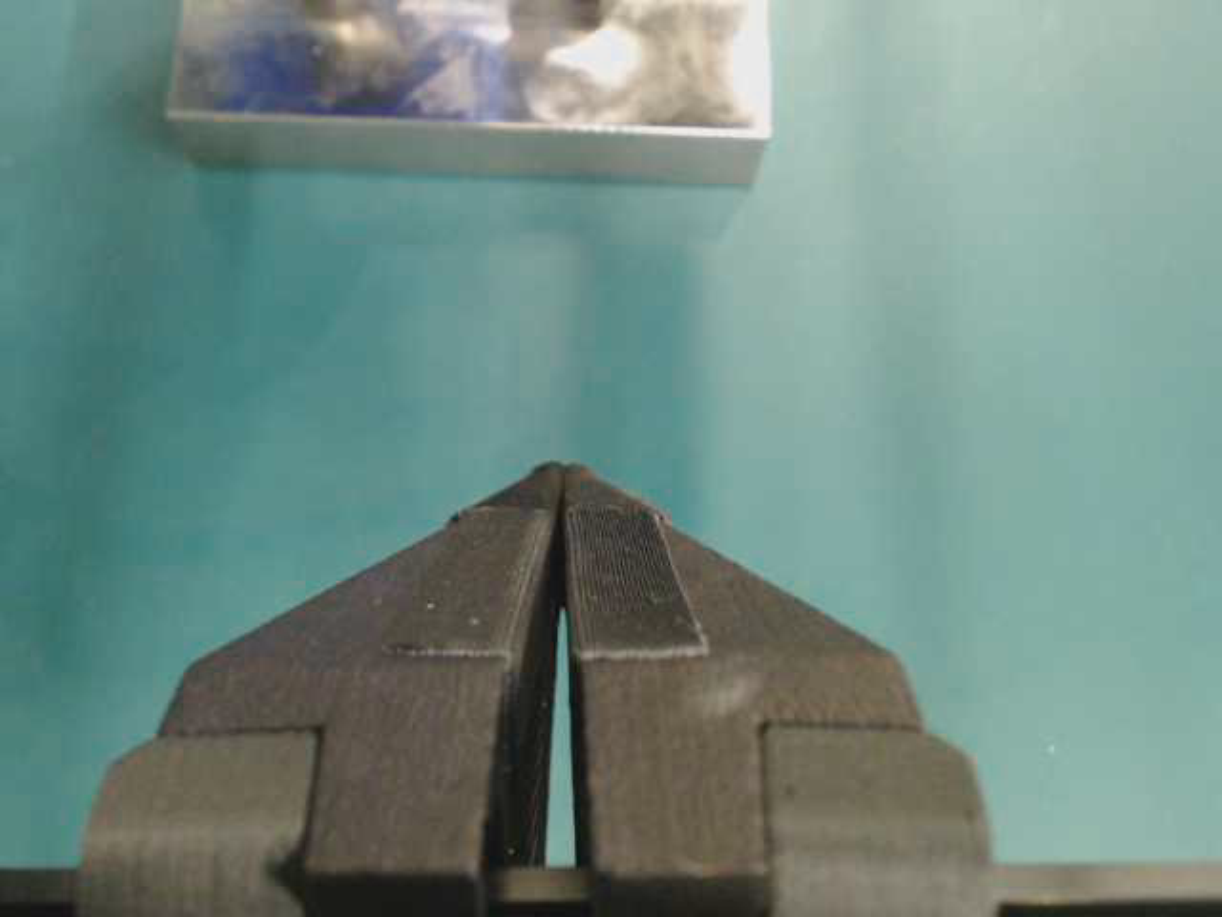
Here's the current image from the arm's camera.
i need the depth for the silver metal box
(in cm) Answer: It's 29.7 cm away.
